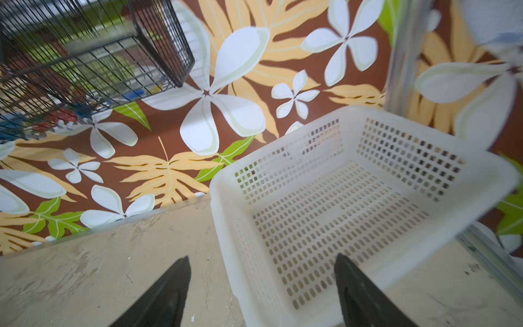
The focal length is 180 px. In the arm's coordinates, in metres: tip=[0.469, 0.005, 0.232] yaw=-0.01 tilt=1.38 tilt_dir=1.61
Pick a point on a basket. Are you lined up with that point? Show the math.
Basket: pixel (368, 113)
Spot straight below the gripper: below the picture
Gap right in the picture ≈ 0.199 m
Gap up in the picture ≈ 0.314 m
Picture right, in the arm's axes = (cos(yaw), sin(yaw)) = (cos(-0.01), sin(-0.01)) = (1.000, -0.010)
Picture up, in the arm's axes = (-sin(yaw), cos(yaw)) = (0.010, 1.000)
Move = gap right · picture right + gap up · picture up = 0.199 · (1.000, -0.010) + 0.314 · (0.010, 1.000) = (0.202, 0.312) m
New position = tip + move = (0.469, 0.005) + (0.202, 0.312) = (0.671, 0.317) m
Length of the move = √(0.202² + 0.312²) = 0.372 m
Lined up (within 0.02 m)? 0.372 ≥ 0.02, so no
